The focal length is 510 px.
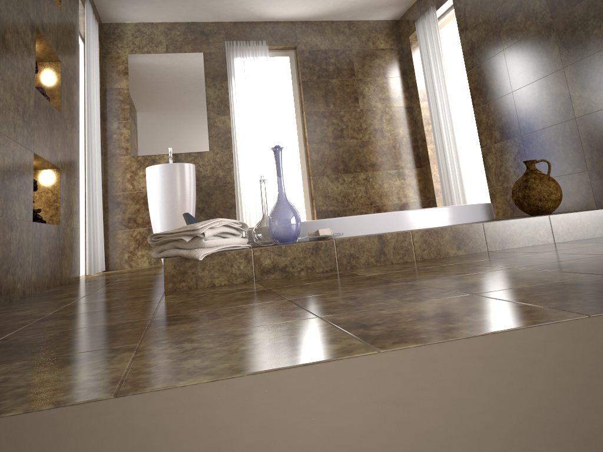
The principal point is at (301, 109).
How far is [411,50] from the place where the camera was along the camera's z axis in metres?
5.79

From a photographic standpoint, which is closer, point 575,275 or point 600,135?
point 575,275

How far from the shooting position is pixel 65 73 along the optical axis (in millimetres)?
3500

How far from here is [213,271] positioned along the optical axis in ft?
6.31

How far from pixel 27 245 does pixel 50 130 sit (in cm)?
78

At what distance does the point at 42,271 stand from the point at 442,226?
6.84ft

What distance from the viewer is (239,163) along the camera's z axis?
525 cm

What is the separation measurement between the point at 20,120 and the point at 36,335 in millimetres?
1586

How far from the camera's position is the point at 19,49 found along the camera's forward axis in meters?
2.51

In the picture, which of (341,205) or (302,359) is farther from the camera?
(341,205)

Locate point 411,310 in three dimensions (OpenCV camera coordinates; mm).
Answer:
(207, 381, 961)

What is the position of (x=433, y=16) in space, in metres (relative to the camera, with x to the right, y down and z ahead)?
(1.34, -0.94, 5.17)

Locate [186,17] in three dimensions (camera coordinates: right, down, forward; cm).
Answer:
(-122, -97, 543)

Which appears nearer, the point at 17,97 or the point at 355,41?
the point at 17,97

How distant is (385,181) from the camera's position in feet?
18.2

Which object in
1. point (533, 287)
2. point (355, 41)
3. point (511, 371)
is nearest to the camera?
point (511, 371)

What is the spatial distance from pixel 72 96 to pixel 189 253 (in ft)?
7.42

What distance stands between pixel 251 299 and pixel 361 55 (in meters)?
4.69

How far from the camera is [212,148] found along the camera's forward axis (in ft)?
17.2

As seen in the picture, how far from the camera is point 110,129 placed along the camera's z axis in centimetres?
507

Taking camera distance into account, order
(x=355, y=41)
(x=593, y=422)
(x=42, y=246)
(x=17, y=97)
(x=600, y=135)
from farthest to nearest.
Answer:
(x=355, y=41), (x=600, y=135), (x=42, y=246), (x=17, y=97), (x=593, y=422)

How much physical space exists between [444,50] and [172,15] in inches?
118

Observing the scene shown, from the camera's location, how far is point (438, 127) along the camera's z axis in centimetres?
516
